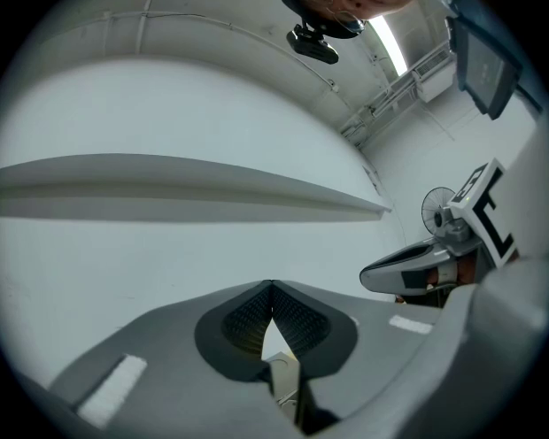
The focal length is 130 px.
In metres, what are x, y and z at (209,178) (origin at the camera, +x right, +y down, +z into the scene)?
(-0.255, -0.162, 0.481)

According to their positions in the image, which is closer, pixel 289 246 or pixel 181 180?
pixel 181 180

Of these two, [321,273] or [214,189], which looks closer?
[214,189]

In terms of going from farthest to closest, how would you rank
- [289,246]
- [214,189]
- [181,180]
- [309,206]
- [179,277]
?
[309,206] → [289,246] → [214,189] → [181,180] → [179,277]

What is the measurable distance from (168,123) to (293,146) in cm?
67.6

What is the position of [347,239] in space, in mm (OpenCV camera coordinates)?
(594, 163, 999)

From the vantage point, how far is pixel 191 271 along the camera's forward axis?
0.392m

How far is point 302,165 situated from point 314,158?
22.1cm

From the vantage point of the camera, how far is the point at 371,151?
7.946 ft

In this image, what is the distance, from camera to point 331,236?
888 millimetres

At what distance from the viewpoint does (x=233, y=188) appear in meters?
0.591

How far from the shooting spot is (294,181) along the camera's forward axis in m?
0.648

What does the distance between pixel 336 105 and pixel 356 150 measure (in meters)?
1.073

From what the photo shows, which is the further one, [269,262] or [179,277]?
[269,262]

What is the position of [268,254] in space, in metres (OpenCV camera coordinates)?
(-0.025, 0.154, 0.575)

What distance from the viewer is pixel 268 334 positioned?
427 mm

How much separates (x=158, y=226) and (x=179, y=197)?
136mm

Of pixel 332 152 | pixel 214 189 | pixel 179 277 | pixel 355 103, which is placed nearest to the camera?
pixel 179 277

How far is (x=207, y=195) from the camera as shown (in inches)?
20.83

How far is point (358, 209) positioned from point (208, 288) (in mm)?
1595

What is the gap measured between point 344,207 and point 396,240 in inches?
65.19

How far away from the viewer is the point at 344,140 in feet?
6.617

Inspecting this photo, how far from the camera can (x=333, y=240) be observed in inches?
34.77
